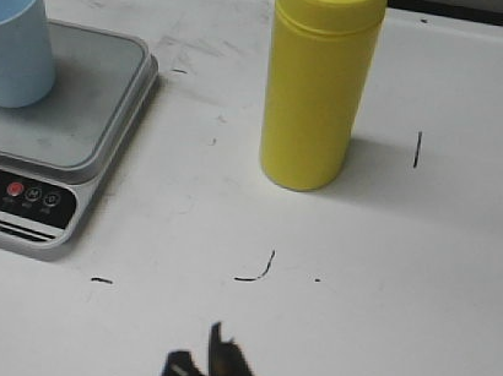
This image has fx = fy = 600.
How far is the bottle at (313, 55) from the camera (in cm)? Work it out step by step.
Actual size ≈ 6.1 cm
Edge pixels: (272, 41), (366, 74)
Size in the image = √((366 − 272)² + (74 − 41)²) = 100 px
Depth = focal length × actual size / size in the image = 600 × 6.1 / 100 = 36.6 cm
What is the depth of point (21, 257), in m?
0.428
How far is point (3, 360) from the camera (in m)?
0.387
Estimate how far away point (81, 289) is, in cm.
41.4
